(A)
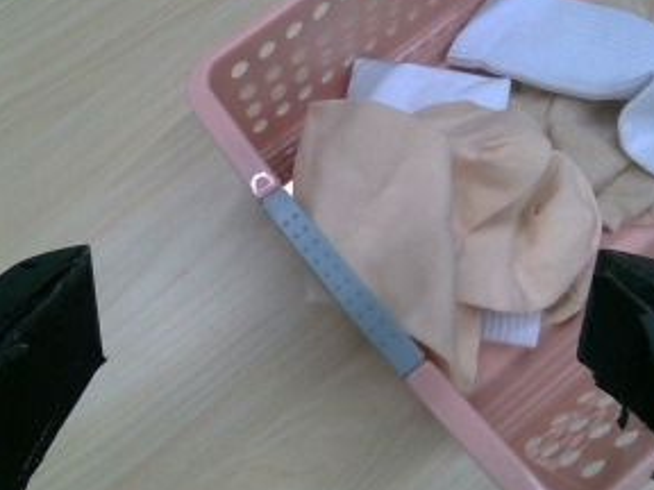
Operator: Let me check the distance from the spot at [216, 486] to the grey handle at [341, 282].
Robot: ~13.4 cm
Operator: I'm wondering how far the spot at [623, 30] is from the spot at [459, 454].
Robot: ~23.2 cm
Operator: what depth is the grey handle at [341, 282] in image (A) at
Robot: ~17.2 cm
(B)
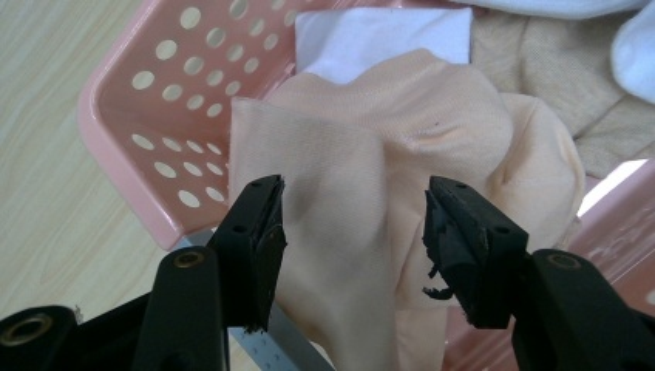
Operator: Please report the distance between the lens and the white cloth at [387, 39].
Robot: ~15.5 cm
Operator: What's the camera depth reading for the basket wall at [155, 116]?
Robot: ~14.4 cm
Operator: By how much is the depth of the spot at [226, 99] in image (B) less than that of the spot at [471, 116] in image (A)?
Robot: 5.4 cm
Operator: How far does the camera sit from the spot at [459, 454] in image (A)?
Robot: ~23.4 cm
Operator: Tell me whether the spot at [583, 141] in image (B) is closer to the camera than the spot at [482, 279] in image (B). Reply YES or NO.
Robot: NO
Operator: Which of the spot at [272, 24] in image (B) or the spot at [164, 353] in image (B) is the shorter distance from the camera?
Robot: the spot at [164, 353] in image (B)
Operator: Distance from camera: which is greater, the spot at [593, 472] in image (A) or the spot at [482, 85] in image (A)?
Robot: the spot at [482, 85] in image (A)
